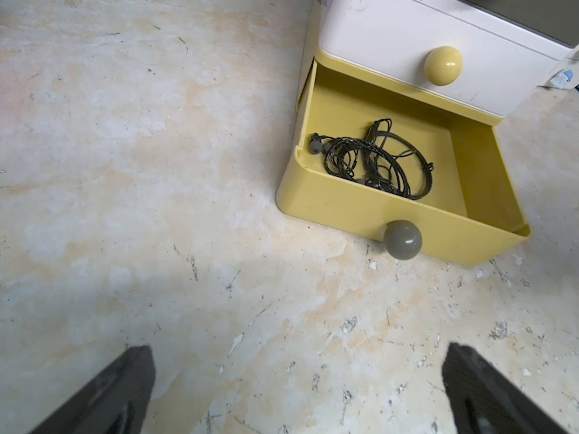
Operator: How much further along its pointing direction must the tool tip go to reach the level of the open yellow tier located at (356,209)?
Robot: 14.5 centimetres
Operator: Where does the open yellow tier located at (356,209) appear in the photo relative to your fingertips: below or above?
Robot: above
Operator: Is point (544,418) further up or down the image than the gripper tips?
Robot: down
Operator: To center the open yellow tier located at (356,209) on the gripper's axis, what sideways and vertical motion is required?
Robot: right 3.9 centimetres; down 3.6 centimetres
